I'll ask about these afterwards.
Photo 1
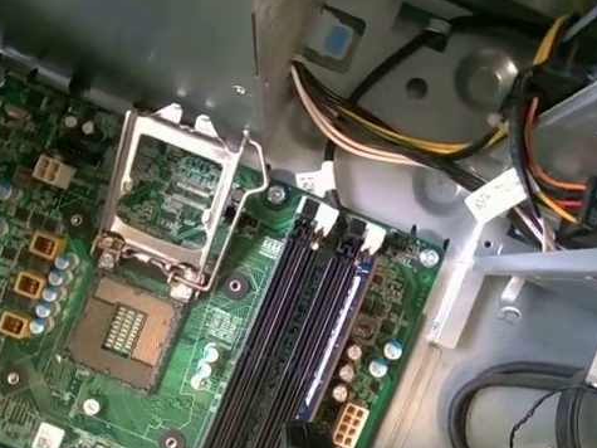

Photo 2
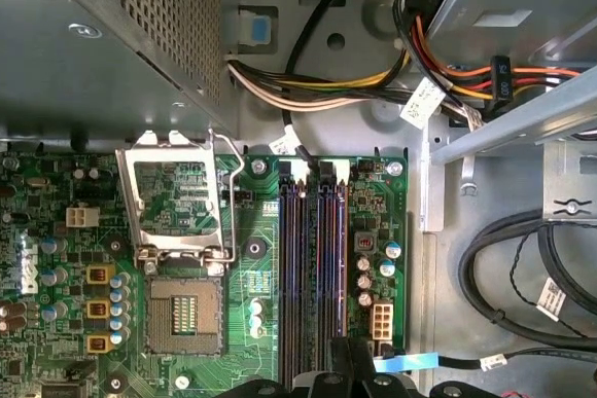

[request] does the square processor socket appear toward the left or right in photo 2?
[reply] left
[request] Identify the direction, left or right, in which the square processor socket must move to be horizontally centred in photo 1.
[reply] right
